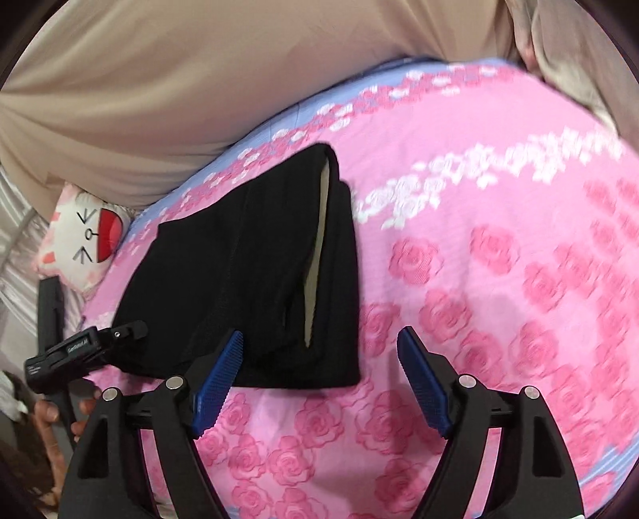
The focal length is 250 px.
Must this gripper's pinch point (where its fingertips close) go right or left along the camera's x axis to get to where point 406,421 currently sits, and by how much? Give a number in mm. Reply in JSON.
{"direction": "right", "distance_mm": 42}

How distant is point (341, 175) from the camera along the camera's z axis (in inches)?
9.80

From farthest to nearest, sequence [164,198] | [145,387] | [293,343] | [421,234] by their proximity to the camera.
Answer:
[164,198], [145,387], [421,234], [293,343]

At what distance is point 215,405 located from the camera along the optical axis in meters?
0.075

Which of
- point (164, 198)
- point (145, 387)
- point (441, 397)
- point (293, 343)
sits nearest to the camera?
point (441, 397)

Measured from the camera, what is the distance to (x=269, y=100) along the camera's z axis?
1.344 ft

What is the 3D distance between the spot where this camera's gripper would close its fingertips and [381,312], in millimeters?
40

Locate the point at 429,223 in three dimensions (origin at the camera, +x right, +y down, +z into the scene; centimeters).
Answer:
(8.0, -3.3, 16.6)

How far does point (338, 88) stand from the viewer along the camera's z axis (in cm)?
42.1

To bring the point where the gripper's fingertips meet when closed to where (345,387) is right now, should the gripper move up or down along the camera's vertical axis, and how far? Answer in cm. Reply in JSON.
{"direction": "down", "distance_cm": 3.1}

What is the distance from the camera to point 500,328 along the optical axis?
0.104 m

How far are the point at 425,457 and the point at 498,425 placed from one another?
1.91 inches

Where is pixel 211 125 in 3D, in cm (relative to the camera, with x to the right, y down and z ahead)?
(-24.2, -31.3, 43.6)

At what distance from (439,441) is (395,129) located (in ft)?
1.020

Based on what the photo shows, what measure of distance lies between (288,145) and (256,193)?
236mm

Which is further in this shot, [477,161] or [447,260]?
[477,161]

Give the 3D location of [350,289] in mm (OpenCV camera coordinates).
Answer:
(18, 13, 151)

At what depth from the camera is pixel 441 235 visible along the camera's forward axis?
0.510 feet

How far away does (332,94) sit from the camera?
422 millimetres

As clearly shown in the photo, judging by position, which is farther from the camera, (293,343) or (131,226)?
(131,226)

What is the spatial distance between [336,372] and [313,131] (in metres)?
0.372

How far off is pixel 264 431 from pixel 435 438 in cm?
10.3

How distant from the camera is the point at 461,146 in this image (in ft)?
0.638

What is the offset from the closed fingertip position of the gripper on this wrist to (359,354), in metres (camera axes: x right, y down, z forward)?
(0.021, 0.014, 0.007)

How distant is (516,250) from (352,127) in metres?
0.283

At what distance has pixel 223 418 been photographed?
145 millimetres

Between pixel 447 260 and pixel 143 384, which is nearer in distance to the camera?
pixel 447 260
